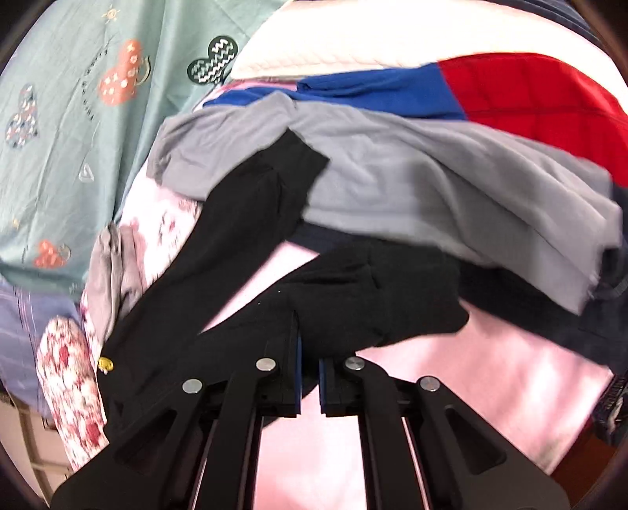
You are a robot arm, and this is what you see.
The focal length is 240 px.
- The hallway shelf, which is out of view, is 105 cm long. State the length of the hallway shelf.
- The hallway shelf is 105 cm long.
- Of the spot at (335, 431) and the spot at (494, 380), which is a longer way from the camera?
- The spot at (335, 431)
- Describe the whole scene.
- A two-fingered black gripper is held over a messy pile of clothes and fabrics. Black and grey pieces lie on top of pink cloth, with blue, red and white fabric behind them. A pale teal fabric with heart designs fills the upper left.
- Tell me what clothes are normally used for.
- Clothes are normally worn to cover the body and keep it warm.
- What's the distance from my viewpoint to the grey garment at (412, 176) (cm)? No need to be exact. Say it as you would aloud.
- Eighteen centimetres
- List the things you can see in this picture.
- There is a black gripper, black and grey garments, pink fabric, blue and red fabric, white fabric, a floral cloth and a teal fabric with hearts.
